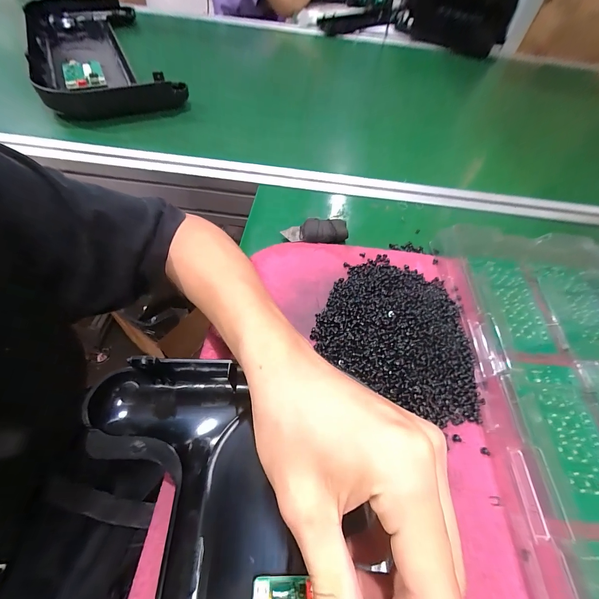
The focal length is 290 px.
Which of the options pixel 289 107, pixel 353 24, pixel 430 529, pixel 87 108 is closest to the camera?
pixel 430 529

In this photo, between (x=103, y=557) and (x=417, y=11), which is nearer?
(x=103, y=557)

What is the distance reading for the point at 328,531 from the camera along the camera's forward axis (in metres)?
0.113

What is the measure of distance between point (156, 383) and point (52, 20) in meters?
0.969

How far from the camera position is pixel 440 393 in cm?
22.8

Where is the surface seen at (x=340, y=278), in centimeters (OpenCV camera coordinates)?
(4.1, -2.1, 29.1)

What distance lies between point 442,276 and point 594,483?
187 millimetres

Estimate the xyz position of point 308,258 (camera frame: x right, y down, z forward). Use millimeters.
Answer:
(9, -43, 307)

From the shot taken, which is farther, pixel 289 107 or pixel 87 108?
pixel 289 107

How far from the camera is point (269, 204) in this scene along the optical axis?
366 mm

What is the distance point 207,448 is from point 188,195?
1.156 feet

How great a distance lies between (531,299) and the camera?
0.281 metres

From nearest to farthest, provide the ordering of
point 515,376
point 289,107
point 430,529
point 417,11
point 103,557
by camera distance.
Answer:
point 430,529, point 515,376, point 103,557, point 417,11, point 289,107

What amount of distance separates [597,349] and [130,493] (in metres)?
0.480

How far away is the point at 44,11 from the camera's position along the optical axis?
0.678m

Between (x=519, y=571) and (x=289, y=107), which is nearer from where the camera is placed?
(x=519, y=571)

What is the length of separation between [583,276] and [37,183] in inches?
18.85

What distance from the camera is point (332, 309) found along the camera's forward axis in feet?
0.868

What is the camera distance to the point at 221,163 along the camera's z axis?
41.2 cm

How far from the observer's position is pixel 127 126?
0.461 meters

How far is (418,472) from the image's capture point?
98 millimetres

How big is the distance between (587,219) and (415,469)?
460 mm

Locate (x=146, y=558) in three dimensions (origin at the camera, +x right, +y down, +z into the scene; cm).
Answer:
(-9.0, 15.2, 17.3)
